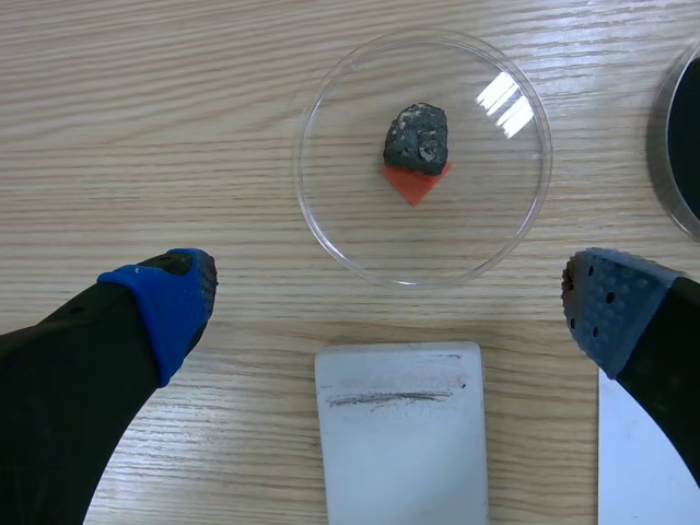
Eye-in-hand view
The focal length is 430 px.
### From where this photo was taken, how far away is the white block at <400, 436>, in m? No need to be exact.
Depth: 0.16 meters.

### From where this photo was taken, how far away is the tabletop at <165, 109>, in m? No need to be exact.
Depth: 0.18 meters.

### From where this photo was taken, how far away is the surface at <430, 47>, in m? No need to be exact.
Depth: 0.16 meters.

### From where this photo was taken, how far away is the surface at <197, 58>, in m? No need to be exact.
Depth: 0.17 meters.

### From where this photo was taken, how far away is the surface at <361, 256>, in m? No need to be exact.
Depth: 0.17 meters.

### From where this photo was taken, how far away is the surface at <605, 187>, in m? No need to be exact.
Depth: 0.15 meters.

